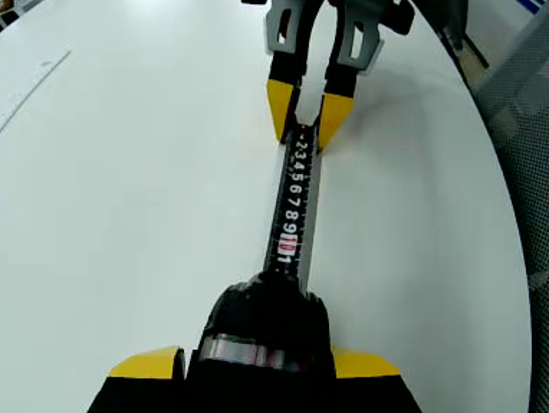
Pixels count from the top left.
In camera coordinates, the tape measure seen at (257, 400) has a depth of 7.3 cm.
The distance of the tape measure seen at (257, 400) from pixel (79, 169) is about 24.7 cm.
From where the picture was taken, pixel (97, 366) is about 14.9 cm away.
As far as I can tell, pixel (79, 169) is 23.1 cm from the camera.
